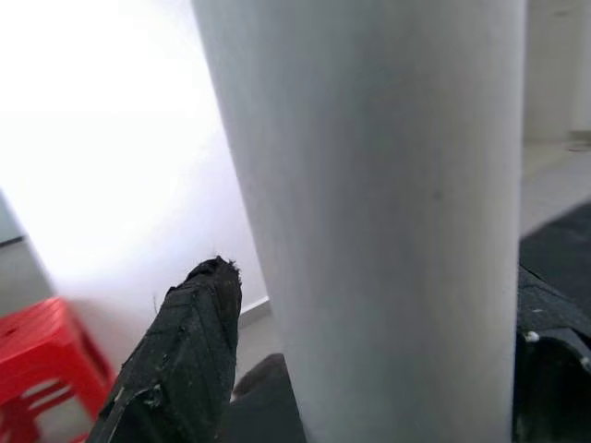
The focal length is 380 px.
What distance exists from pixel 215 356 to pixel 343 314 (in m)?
0.035

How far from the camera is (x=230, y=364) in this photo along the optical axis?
0.085 metres

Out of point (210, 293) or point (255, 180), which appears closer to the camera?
point (255, 180)

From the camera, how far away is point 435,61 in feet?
0.183

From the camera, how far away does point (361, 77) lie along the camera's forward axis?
0.055 metres

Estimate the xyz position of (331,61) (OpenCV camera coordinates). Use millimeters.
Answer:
(5, -23, 54)

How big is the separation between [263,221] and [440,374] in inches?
1.43

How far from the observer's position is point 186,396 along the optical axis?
65 millimetres

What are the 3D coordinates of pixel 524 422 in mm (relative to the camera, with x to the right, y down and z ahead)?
(39, 35, 64)

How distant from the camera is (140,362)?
65 mm

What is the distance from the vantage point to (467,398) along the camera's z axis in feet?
0.198

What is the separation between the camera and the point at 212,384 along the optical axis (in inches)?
2.97

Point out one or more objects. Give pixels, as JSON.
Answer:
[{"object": "leg", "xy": [369, 212]}]

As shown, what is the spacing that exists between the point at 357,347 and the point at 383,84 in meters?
0.040

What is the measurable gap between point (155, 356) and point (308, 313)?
0.028 meters

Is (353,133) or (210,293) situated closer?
(353,133)

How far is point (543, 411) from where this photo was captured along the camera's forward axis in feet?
0.199

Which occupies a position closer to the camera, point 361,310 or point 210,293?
point 361,310
